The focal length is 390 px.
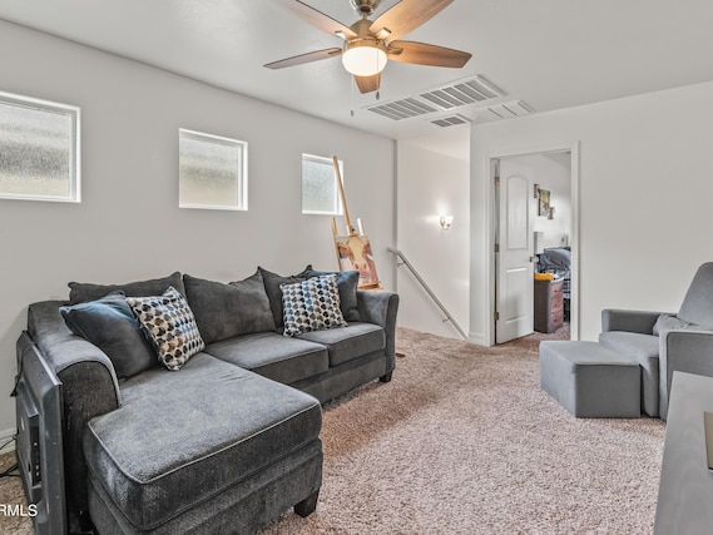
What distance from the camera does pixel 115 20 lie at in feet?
7.18

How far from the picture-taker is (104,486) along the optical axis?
130 cm

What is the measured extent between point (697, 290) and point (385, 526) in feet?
8.88

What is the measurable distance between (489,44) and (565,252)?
14.3ft

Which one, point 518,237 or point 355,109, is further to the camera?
point 518,237

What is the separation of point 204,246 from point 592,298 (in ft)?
11.5

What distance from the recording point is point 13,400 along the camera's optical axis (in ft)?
7.37

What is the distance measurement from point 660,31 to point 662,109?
1215 millimetres

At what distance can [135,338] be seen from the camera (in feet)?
6.65

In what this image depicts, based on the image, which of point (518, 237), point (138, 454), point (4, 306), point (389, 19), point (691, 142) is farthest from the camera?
point (518, 237)

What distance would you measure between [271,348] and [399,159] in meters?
3.38

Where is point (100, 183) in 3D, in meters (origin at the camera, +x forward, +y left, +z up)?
(2.54, 1.68, 0.55)

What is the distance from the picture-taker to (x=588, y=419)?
2.55m

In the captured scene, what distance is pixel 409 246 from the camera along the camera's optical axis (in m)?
5.15

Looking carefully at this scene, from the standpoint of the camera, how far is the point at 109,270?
8.50ft

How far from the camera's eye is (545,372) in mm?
2957

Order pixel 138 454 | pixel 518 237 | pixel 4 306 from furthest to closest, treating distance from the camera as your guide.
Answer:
pixel 518 237 → pixel 4 306 → pixel 138 454

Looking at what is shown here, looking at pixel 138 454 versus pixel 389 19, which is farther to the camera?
pixel 389 19

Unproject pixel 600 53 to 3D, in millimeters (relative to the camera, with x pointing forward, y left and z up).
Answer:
(2635, -1613, 1417)

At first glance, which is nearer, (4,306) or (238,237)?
(4,306)

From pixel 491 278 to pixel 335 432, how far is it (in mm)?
2719

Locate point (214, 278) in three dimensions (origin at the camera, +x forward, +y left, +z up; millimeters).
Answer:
(3206, 1166, -92)

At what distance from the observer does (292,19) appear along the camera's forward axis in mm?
2188
